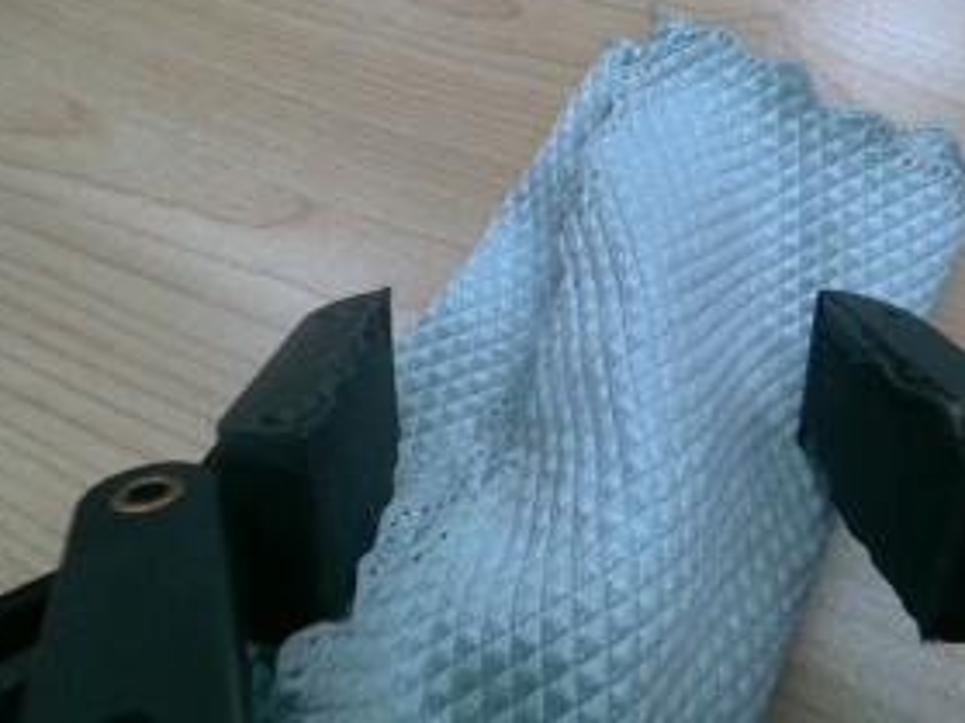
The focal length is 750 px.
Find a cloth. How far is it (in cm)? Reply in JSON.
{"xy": [589, 562], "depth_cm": 7.7}
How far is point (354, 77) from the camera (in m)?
0.144
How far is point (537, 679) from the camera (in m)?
0.073
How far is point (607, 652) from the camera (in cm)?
7.3
